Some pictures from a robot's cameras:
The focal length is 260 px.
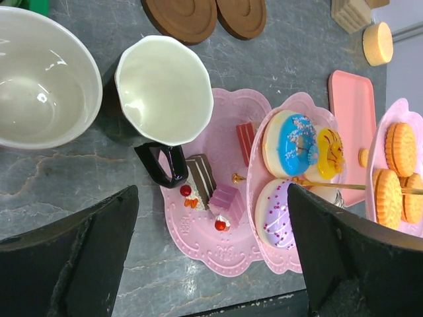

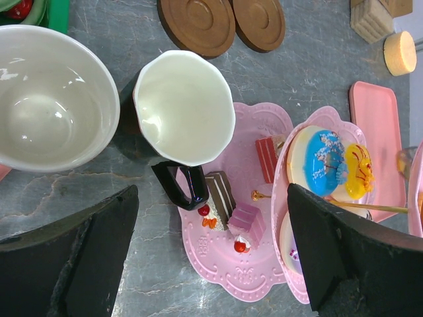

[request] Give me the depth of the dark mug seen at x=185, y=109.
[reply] 9.6 inches.
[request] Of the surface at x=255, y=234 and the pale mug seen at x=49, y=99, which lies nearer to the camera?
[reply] The pale mug seen at x=49, y=99.
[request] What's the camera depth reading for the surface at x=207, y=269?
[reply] 11.7 inches.
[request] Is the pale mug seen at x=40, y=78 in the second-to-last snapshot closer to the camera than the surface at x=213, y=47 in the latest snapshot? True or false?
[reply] True.
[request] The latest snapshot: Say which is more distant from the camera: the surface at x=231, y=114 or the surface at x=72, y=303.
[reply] The surface at x=231, y=114.
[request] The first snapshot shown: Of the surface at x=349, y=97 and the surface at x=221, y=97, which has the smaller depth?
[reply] The surface at x=221, y=97.
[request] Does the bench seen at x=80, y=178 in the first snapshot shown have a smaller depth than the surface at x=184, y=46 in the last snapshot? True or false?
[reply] True.
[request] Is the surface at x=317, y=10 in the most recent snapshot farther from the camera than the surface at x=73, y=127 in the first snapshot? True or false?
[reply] True.
